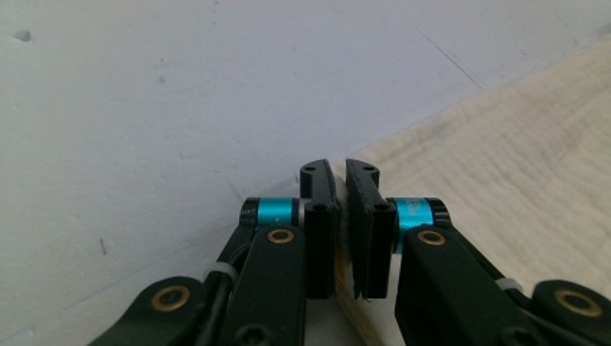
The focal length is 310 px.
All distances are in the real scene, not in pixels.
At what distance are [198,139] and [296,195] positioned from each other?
0.04 meters

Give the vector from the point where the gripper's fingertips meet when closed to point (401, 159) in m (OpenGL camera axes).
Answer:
(0.028, 0.013, -0.009)

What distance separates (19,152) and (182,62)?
6.8 cm

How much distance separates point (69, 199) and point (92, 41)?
7.8 cm

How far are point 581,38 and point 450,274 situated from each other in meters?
0.28

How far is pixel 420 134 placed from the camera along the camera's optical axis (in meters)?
0.14

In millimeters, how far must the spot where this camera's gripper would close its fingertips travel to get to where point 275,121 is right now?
41

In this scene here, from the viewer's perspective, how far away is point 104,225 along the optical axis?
0.10 metres

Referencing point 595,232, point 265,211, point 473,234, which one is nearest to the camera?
point 265,211

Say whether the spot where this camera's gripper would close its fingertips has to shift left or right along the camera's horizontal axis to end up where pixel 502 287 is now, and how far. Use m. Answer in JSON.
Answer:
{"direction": "right", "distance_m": 0.027}

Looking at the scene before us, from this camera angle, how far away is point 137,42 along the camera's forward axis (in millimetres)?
140

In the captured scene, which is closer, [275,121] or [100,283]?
[100,283]

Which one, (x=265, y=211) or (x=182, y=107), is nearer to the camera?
(x=265, y=211)

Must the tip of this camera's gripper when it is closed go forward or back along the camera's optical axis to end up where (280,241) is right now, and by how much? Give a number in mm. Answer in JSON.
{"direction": "back", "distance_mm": 46}

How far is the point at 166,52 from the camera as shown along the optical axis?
140mm

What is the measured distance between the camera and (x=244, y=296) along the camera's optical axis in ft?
0.17

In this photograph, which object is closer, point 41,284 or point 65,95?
point 41,284

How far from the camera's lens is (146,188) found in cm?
10.6

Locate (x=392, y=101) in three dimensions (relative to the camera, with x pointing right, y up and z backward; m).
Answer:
(0.042, 0.035, -0.153)

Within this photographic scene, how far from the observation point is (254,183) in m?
0.12

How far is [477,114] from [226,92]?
125 millimetres

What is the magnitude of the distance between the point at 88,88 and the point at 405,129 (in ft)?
0.44

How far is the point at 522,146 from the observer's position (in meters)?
0.15

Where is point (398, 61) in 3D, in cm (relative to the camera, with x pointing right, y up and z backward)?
(5.1, 6.1, -17.1)

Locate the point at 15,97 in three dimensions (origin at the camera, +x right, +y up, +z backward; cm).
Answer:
(-10.7, 2.8, -11.4)

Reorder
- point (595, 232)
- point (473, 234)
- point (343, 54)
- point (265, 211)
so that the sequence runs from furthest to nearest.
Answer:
point (343, 54)
point (595, 232)
point (473, 234)
point (265, 211)

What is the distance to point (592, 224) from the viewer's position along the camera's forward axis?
0.13 m
